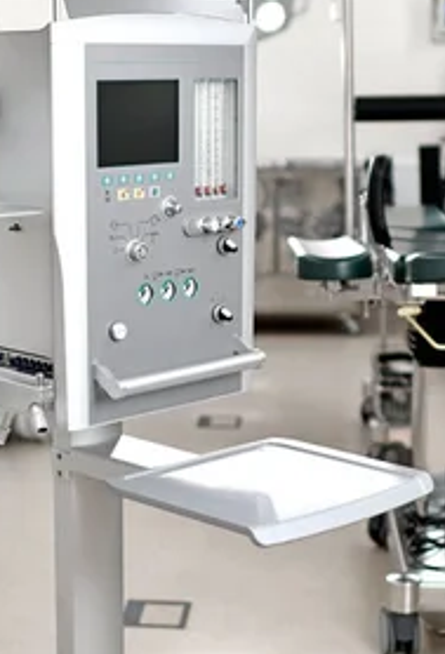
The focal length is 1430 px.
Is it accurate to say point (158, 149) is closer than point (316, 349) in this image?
Yes

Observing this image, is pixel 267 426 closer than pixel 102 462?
No

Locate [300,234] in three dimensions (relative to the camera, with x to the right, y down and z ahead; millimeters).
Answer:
(392, -470, 7263)

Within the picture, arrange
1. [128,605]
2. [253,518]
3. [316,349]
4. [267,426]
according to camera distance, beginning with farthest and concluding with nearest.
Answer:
[316,349]
[267,426]
[128,605]
[253,518]

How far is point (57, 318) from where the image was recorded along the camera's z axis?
2084 mm

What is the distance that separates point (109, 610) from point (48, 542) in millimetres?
1724

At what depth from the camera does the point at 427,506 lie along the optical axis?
360 cm

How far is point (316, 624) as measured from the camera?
3467 millimetres

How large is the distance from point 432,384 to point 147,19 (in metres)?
1.61

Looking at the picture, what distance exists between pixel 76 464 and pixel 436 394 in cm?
147

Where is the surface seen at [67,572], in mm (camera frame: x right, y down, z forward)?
(-247, 392, 2275)

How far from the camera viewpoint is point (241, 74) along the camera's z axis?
7.48ft

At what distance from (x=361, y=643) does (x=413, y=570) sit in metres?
0.21

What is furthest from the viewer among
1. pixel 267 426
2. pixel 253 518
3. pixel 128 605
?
pixel 267 426

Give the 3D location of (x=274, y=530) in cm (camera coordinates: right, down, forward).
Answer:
(7, 26, 186)

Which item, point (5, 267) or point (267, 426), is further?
point (267, 426)

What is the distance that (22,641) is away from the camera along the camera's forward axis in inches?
131

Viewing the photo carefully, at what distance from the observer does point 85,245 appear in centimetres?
209

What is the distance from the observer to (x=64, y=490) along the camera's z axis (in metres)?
2.26

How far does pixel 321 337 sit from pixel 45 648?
155 inches

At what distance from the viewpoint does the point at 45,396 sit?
2144 millimetres

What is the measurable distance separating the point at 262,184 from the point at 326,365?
1247mm

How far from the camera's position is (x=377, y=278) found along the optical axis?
3251 mm
